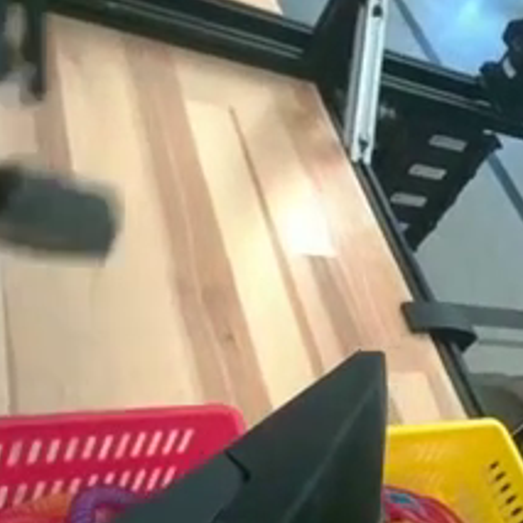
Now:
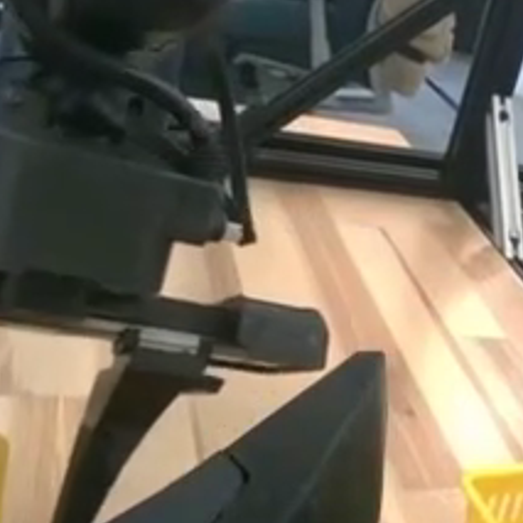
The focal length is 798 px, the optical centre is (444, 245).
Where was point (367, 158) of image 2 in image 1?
[233, 23]
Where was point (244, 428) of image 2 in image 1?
[61, 345]
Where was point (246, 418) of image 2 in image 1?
[64, 334]
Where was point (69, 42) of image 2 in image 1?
moved
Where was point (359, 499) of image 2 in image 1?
on the gripper
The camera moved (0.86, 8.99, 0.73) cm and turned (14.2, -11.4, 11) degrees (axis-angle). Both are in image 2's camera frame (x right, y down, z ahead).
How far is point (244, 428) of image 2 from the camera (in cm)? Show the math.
Same point in image 1: (61, 345)
Lens distortion: small
Without the rotation = (61, 345) rotated by (-14.2, 11.4, -11) degrees = (266, 600)
Disparity in y = 600 - 428 = 172 px
Pixels from centre = 600 - 245 = 355 px
Depth = (focal length · move down - pixels from centre · move ahead) / disparity = (798 · 8.99 - 355 · 0.73) / 172 = (7174.02 - 259.15) / 172 = 6914.87 / 172 = 40.2 cm
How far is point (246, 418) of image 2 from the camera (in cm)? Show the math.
Same point in image 1: (64, 334)
Lens distortion: small
Without the rotation = (64, 334) rotated by (-14.2, 11.4, -11) degrees = (267, 588)
Disparity in y = 588 - 418 = 170 px
Pixels from centre = 588 - 245 = 343 px
Depth = (focal length · move down - pixels from centre · move ahead) / disparity = (798 · 8.99 - 343 · 0.73) / 170 = (7174.02 - 250.39) / 170 = 6923.63 / 170 = 40.7 cm
